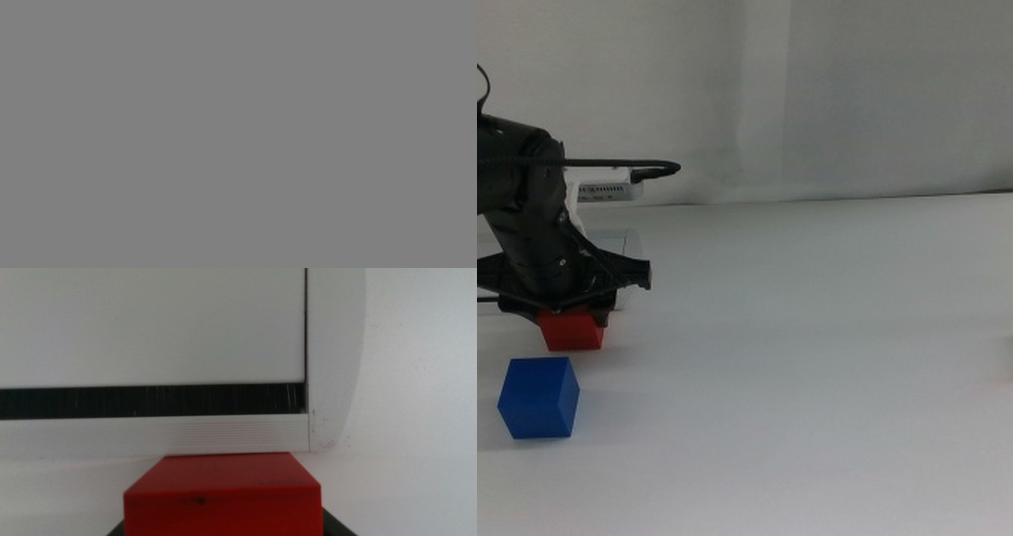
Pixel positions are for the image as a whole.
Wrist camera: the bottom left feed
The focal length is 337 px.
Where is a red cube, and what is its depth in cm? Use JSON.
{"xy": [224, 494], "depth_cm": 10.0}
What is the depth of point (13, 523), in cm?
16.3
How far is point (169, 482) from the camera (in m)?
0.111
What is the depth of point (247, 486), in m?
0.102
